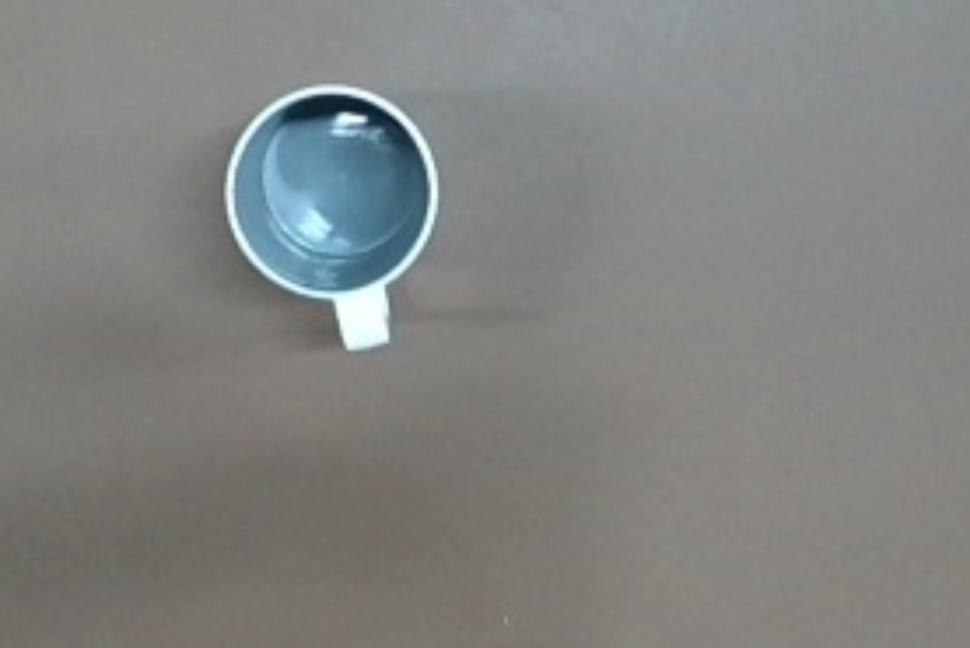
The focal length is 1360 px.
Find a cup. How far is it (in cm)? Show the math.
Pixel: (334, 180)
Edge pixels: (291, 291), (369, 96)
Span in pixels = √((369 − 291)² + (291 − 96)²) = 210 px
True span ≈ 9.3 cm
Depth = focal length × true span ÷ span in pixels = 1360 × 9.3 ÷ 210 = 60.2 cm
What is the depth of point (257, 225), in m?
0.593
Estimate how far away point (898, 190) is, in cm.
62.1
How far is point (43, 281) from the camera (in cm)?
62.6
